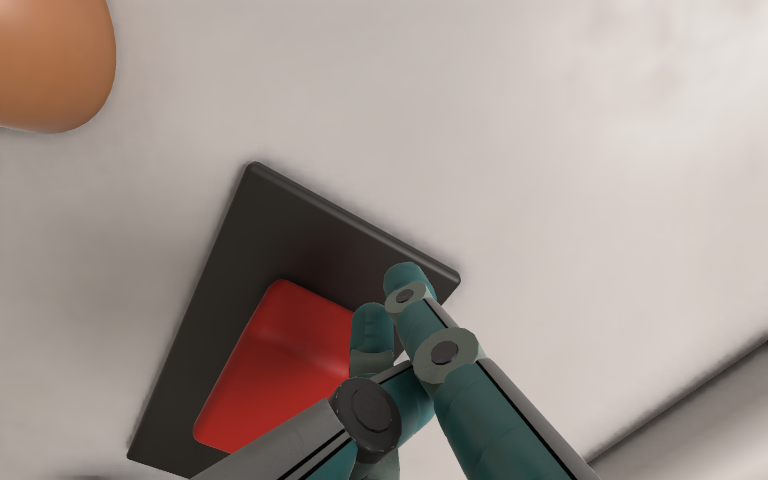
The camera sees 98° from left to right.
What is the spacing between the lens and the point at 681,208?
0.19 metres

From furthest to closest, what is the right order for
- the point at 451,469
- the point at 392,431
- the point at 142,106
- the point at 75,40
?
1. the point at 451,469
2. the point at 142,106
3. the point at 75,40
4. the point at 392,431

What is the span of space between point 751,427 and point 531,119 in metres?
0.26

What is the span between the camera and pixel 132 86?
17.0 cm

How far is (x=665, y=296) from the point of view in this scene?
0.717 feet

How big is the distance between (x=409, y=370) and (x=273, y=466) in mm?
48

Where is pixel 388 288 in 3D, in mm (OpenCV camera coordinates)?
(2, 18, 125)

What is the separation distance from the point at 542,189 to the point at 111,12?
0.760 ft

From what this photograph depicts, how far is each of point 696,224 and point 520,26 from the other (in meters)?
0.15

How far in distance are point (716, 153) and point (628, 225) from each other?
0.175 feet

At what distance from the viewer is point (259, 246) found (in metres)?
0.20

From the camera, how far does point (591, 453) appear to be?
11.47 inches

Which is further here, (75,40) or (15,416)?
(15,416)

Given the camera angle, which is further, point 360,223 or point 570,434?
point 570,434

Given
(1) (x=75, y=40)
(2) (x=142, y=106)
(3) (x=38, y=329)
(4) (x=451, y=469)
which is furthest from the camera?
(4) (x=451, y=469)

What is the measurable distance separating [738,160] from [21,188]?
0.40 m

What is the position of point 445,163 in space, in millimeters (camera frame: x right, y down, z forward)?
(34, -42, 184)

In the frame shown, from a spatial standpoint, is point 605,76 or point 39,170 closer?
point 605,76

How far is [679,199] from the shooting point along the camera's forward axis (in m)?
0.19

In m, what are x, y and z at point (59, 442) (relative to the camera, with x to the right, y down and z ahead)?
(-0.290, 0.181, 0.301)

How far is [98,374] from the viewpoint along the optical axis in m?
0.26

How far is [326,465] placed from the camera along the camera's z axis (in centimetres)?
6.0

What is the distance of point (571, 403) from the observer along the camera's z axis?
264 millimetres
